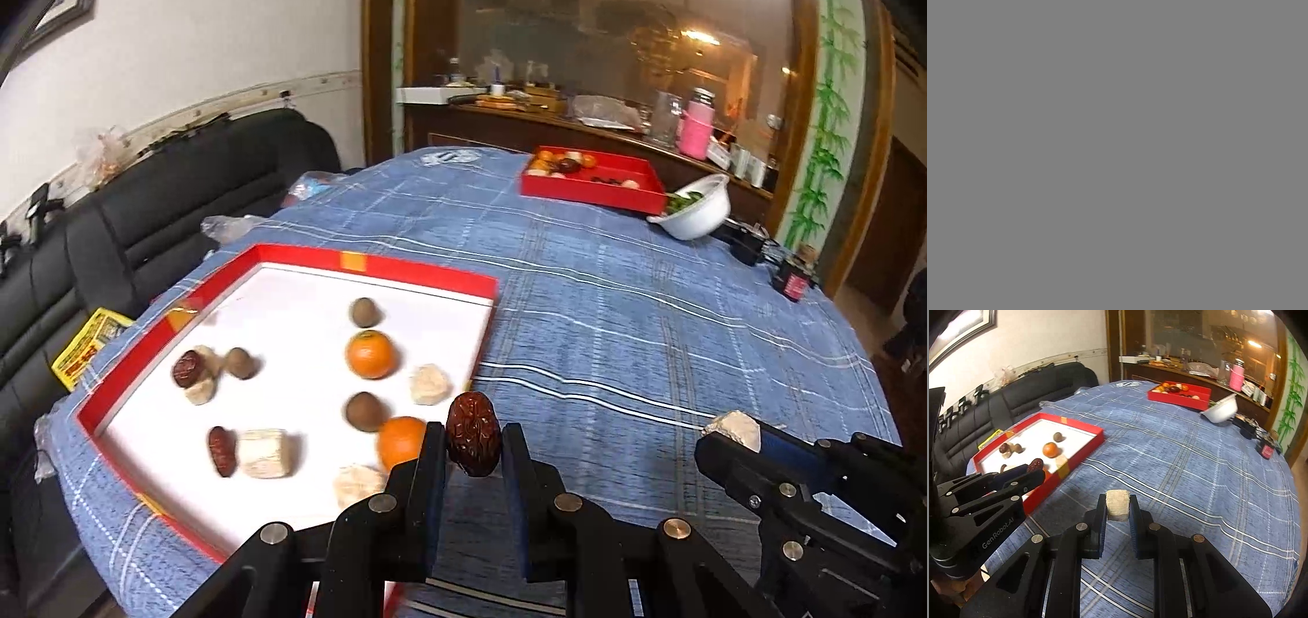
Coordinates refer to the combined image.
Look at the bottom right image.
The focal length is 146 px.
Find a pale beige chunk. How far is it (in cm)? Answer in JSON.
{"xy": [1118, 505], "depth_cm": 10.5}
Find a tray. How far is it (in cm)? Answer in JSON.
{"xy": [1080, 428], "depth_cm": 34.4}
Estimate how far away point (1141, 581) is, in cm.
12.6
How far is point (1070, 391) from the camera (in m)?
1.191
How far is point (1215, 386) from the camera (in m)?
0.576
